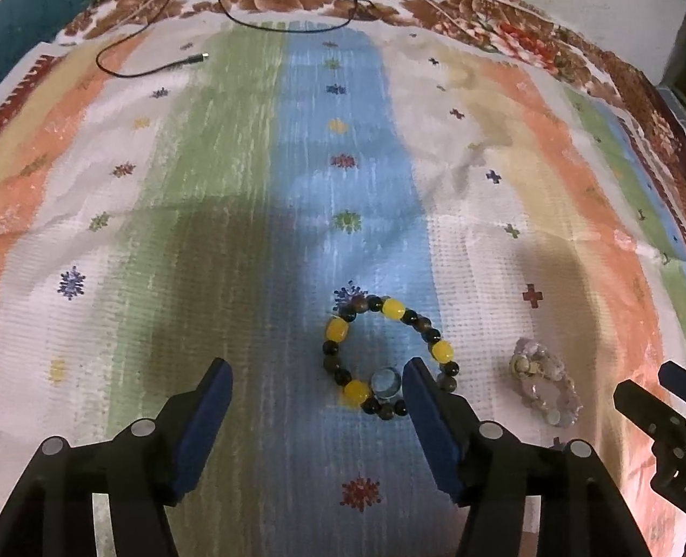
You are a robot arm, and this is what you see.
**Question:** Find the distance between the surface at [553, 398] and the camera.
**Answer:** 19.1 cm.

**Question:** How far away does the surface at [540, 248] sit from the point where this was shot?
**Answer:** 24.8 cm.

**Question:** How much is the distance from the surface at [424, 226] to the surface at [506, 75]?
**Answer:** 41.2 cm.

